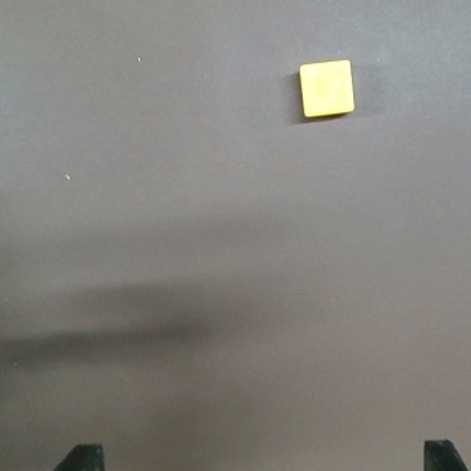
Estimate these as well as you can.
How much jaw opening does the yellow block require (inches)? ~2.1in.
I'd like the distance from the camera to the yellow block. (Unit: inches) ~21.1in.
